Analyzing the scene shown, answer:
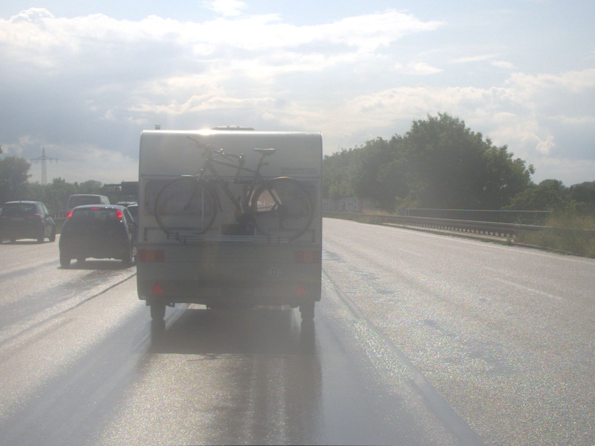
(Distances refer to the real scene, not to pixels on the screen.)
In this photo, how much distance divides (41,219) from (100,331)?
108 feet

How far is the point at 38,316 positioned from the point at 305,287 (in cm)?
426

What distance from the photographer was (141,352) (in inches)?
570

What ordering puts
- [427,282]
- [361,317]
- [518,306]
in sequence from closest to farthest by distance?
[361,317] < [518,306] < [427,282]

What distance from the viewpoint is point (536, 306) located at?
1909cm

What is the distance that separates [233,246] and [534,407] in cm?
535

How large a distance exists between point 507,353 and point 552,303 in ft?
22.3

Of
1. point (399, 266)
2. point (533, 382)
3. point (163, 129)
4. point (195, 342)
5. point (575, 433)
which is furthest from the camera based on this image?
point (399, 266)

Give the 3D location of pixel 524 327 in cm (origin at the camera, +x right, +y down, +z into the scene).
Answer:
(282, 129, 1586)

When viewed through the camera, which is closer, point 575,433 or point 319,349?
point 575,433

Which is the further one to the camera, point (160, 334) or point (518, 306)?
point (518, 306)

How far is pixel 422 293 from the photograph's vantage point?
2168 centimetres

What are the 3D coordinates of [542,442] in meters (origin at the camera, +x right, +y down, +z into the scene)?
(1.55, 1.38, 8.10)

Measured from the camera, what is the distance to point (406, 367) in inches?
464

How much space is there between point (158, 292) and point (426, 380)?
167 inches

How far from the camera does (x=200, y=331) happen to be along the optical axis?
14.6m

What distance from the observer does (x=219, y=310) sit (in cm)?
1455

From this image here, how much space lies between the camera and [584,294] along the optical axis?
21.4 meters

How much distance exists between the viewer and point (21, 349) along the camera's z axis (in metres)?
12.9

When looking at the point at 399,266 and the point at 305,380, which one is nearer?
the point at 305,380

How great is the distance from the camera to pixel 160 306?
14.8 metres

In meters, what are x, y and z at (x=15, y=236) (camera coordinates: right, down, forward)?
(-10.47, 0.49, 47.19)

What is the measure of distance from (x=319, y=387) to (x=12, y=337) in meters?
3.51
